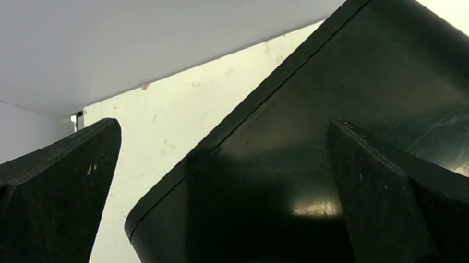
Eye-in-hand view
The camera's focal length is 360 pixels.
What is the current distance between the fingertips and the black chest @ (283,130)? In inches, please.
Answer: Around 1.2 inches, I'd say.
